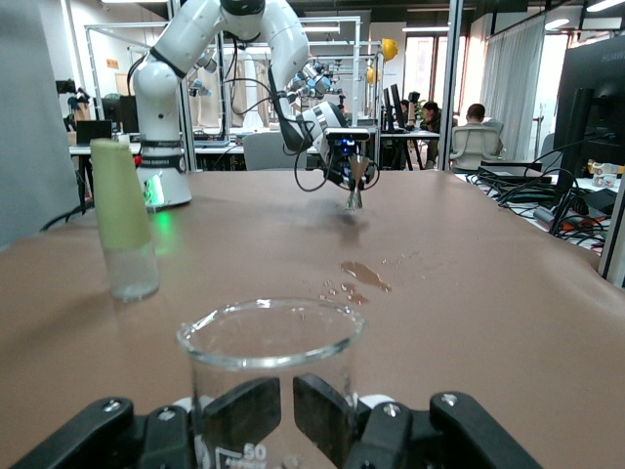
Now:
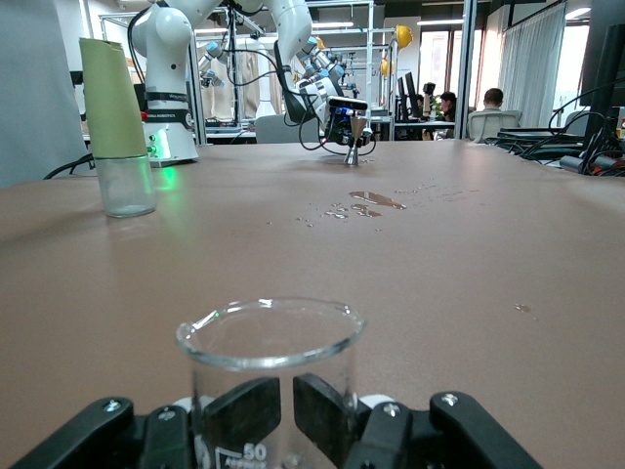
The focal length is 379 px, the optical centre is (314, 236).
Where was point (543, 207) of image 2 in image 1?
[513, 288]
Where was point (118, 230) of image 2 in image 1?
[127, 322]
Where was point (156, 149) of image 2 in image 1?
[151, 193]
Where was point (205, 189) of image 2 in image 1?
[202, 252]
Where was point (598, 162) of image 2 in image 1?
[567, 218]
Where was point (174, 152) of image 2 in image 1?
[168, 197]
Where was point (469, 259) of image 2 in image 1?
[444, 369]
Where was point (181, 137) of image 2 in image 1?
[174, 182]
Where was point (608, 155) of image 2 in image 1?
[577, 211]
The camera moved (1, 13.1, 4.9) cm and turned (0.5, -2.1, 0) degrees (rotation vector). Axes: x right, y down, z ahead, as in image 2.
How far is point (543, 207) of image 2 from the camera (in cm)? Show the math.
Match in image 1: (513, 288)
Lens distortion: small
With the camera's turn undone = (513, 288) rotated by (-0.5, 2.1, 0) degrees = (531, 292)
Shift in y = 292 − 207 = 85 px
Pixels from centre = 292 − 236 = 56 px
Depth = (focal length × move down − pixels from centre × move ahead) / shift = (379 × 13.1 − 56 × 4.9) / 85 = (4964.9 − 274.4) / 85 = 4690.5 / 85 = 55.2 cm
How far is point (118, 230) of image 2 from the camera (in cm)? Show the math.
Match in image 1: (127, 322)
Lens distortion: small
With the camera's turn undone = (127, 322) rotated by (-0.5, 2.1, 0) degrees = (144, 324)
Shift in y = 324 − 230 = 94 px
Pixels from centre = 324 − 236 = 88 px
Depth = (focal length × move down − pixels from centre × move ahead) / shift = (379 × 13.1 − 88 × 4.9) / 94 = (4964.9 − 431.2) / 94 = 4533.7 / 94 = 48.2 cm
